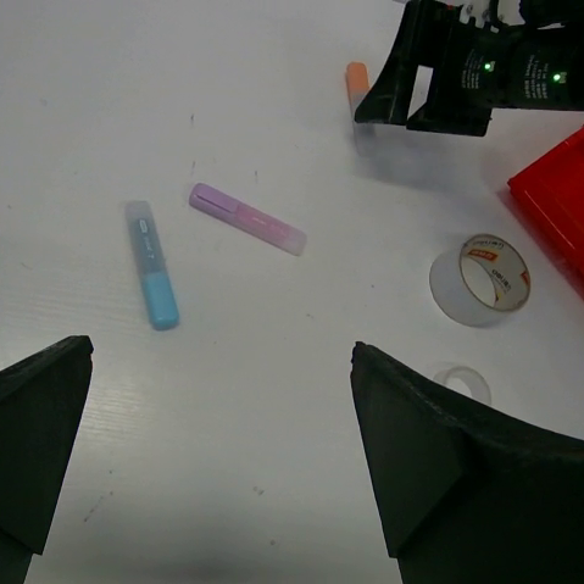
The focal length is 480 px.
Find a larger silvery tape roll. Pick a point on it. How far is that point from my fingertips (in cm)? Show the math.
Where the fingertips would meet: at (218, 350), depth ≈ 14.9 cm
Larger silvery tape roll: at (474, 305), depth ≈ 45.1 cm
Forward = object depth - fingertip depth = 45.1 - 14.9 = 30.2 cm
Right of the fingertips ≈ 23.0 cm
Down from the fingertips ≈ -0.9 cm
Straight-line distance = sqrt(forward^2 + right^2 + down^2) = sqrt(30.2^2 + 23.0^2 + (-0.9)^2) = 38.0 cm
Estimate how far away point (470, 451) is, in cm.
7.3
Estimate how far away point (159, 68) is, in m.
0.496
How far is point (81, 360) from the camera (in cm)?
14.1
